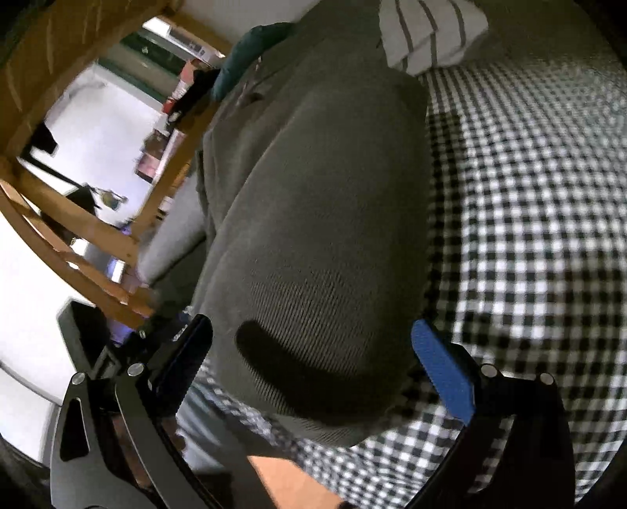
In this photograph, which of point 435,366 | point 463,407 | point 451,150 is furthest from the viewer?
point 451,150

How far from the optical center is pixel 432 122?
0.721ft

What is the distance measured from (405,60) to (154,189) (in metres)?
0.918

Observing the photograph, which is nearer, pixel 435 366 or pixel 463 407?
pixel 463 407

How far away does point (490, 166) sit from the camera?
0.495 ft

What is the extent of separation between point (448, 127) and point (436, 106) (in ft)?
0.165

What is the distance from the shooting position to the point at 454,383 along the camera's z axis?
69 mm

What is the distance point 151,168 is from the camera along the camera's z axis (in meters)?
1.484

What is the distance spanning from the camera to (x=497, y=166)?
0.478ft

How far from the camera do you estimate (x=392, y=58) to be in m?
0.292

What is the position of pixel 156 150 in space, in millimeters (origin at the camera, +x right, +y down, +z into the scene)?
(-1153, -786, 1409)

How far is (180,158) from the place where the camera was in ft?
2.748

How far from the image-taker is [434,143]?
20.9cm

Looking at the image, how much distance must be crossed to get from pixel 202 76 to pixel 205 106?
34.0cm

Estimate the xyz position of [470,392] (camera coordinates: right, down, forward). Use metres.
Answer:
(0.052, 0.045, 0.057)

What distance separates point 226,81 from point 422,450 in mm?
1142

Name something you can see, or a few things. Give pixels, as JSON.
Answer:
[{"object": "striped white-and-grey cloth", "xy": [426, 31]}, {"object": "grey knit garment", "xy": [313, 234]}]
